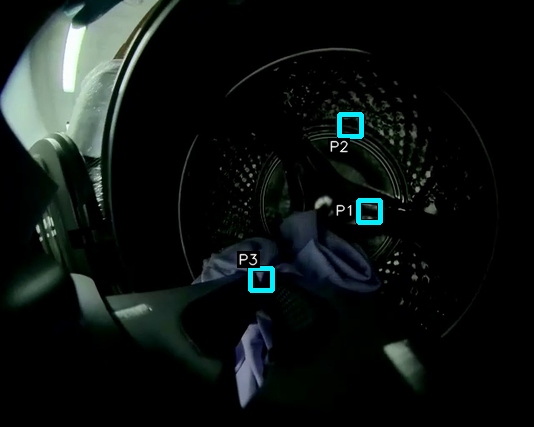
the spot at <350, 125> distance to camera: 290 mm
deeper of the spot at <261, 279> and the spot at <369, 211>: The spot at <369, 211>
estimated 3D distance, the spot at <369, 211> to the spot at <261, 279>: 408 mm
